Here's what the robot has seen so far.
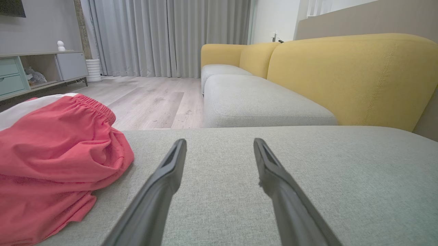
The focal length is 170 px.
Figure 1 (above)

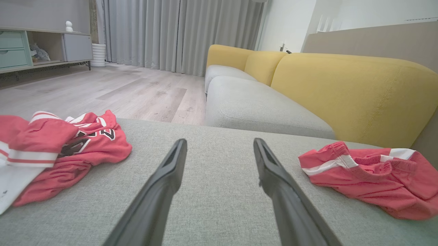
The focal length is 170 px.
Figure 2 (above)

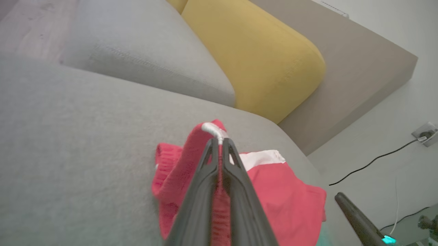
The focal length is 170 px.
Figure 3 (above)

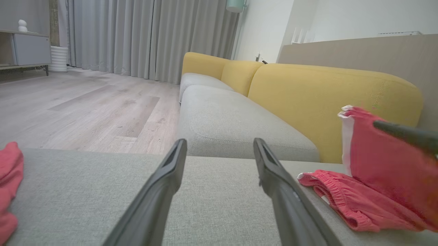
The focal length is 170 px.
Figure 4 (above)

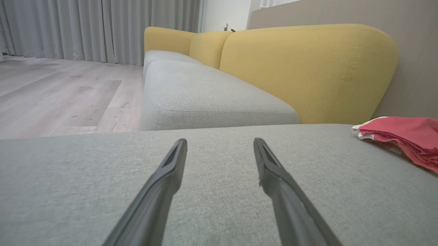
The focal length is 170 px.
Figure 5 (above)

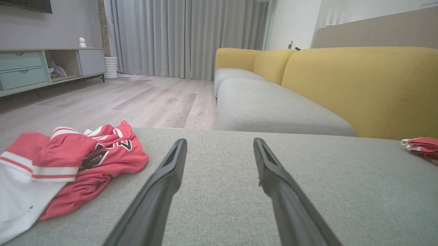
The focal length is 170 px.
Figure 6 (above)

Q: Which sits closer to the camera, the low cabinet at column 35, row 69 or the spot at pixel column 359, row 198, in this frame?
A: The spot at pixel column 359, row 198.
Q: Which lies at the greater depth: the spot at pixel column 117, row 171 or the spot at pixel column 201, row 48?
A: The spot at pixel column 201, row 48.
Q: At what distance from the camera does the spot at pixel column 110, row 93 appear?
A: 6.7 ft.
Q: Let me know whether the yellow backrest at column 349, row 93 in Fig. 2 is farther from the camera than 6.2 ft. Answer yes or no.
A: No.
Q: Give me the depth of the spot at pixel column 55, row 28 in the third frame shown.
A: 2.7 ft.
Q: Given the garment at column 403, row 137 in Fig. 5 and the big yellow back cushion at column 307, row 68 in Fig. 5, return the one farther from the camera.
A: The big yellow back cushion.
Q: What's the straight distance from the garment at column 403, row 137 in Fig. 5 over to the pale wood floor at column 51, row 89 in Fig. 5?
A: 6.8 ft.
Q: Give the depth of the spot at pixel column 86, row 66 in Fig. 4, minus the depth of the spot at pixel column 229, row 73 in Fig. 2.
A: 3.9 ft.
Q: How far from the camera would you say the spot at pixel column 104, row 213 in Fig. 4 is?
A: 0.6 ft.
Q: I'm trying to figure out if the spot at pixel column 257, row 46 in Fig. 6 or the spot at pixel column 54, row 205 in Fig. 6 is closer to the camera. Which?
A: The spot at pixel column 54, row 205 in Fig. 6.
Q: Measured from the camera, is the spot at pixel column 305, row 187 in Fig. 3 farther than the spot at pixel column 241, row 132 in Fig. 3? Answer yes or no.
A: No.
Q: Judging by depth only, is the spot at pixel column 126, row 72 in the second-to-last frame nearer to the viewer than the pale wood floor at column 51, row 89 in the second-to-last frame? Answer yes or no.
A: No.
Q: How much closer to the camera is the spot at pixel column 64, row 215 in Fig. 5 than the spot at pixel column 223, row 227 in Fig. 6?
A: 0.3 ft.
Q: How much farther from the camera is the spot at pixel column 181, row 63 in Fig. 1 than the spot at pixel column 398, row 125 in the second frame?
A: 9.1 ft.
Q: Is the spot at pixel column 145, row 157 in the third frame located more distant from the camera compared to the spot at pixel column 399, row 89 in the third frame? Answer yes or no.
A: No.
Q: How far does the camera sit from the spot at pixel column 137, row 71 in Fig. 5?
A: 8.2 ft.
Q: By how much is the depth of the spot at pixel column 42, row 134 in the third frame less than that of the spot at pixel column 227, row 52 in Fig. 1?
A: 8.4 ft.
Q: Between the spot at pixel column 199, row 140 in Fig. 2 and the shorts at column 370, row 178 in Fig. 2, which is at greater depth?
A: The spot at pixel column 199, row 140 in Fig. 2.
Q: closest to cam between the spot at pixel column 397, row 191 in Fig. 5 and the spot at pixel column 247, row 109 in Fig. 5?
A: The spot at pixel column 397, row 191 in Fig. 5.
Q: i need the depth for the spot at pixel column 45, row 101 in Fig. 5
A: 3.7 ft.
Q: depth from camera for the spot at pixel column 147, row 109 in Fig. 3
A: 0.8 ft.
